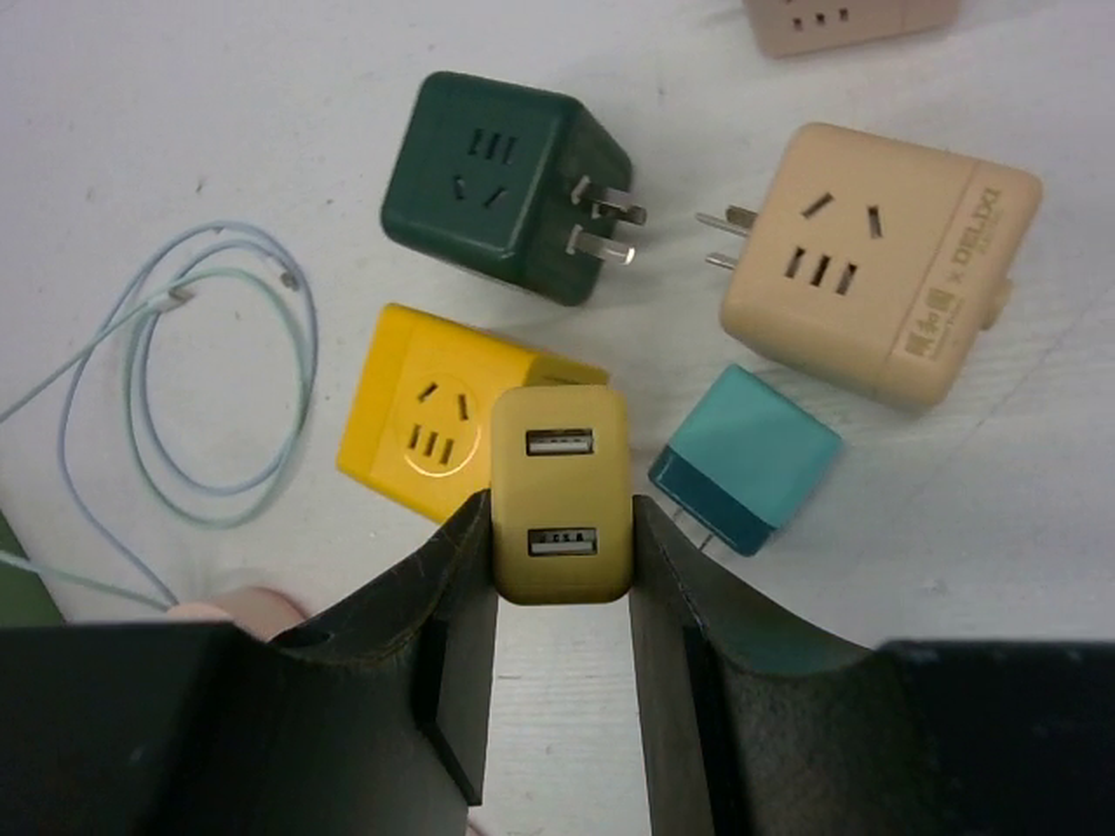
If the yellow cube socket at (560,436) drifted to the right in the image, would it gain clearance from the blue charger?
No.
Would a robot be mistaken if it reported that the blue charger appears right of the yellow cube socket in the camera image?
No.
